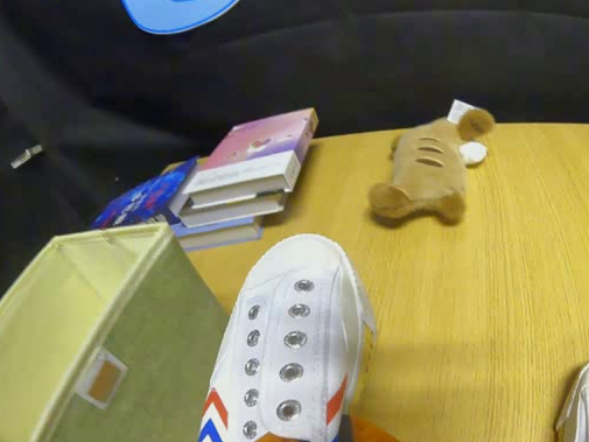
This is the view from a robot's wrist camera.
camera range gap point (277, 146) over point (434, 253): 0.150 m
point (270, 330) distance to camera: 0.156 m
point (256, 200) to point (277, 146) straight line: 0.101 m
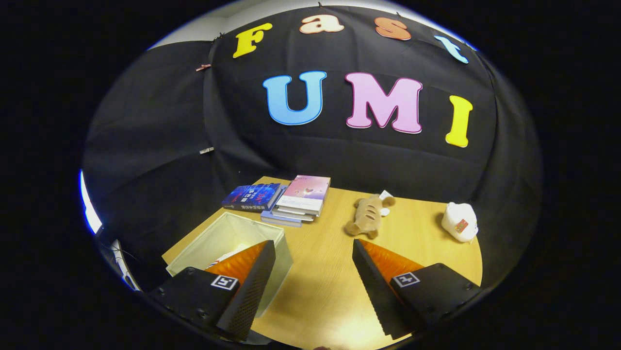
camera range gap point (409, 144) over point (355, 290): 0.306 m
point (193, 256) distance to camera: 0.253 m
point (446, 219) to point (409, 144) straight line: 0.411 m
